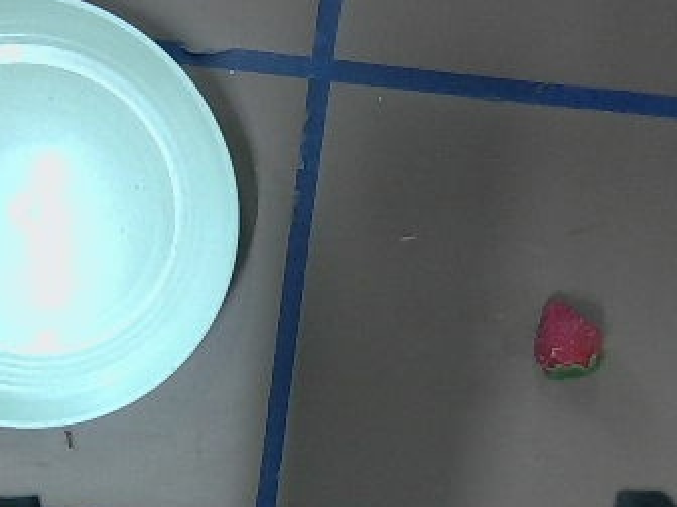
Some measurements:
i need the depth for the spot at (21, 131)
A: 12.2 centimetres
B: 42.3 centimetres
C: 22.8 centimetres
D: 78.6 centimetres
B
i need the depth for the spot at (557, 383)
A: 46.8 centimetres
B: 20.2 centimetres
C: 30.8 centimetres
D: 13.3 centimetres
A
i need the depth for the spot at (238, 43)
A: 76.8 centimetres
B: 42.8 centimetres
C: 247.2 centimetres
D: 137.8 centimetres
B
i need the depth for the spot at (341, 250)
A: 10.7 centimetres
B: 21.9 centimetres
C: 45.0 centimetres
C
i need the depth for the spot at (365, 286)
A: 45.4 centimetres
B: 95.3 centimetres
A
i need the depth for the spot at (303, 341)
A: 45.7 centimetres
B: 189.9 centimetres
C: 118.1 centimetres
D: 73.4 centimetres
A
Would the spot at (478, 431) be more than 32 centimetres from the camera in this shot?
A: No
B: Yes
B
